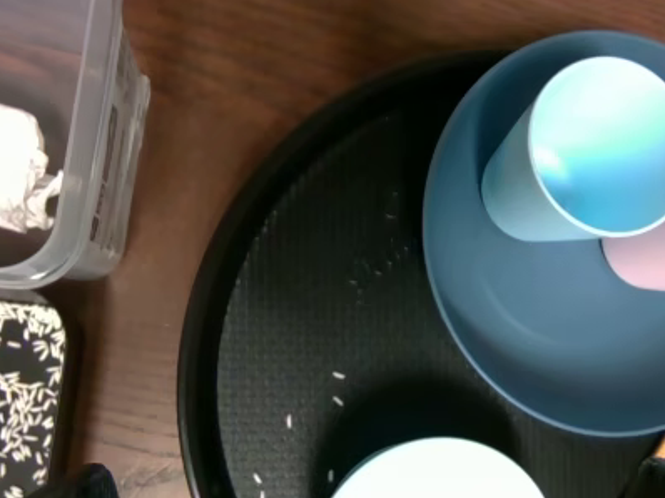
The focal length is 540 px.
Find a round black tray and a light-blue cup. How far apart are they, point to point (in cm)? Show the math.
Round black tray: pixel (313, 308), depth ~ 28.5 cm
Light-blue cup: pixel (588, 172), depth ~ 27.6 cm
Gap in the image plane ~ 15.7 cm
Depth gap = 28.5 - 27.6 = 0.9 cm
Distance = sqrt(gap in the image plane**2 + depth gap**2) = sqrt(15.7**2 + 0.9**2) = 15.7 cm
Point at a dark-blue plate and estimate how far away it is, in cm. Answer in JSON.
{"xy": [614, 356], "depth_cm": 30.5}
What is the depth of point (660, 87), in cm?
23.2
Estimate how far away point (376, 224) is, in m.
0.29
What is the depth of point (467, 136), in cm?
27.2
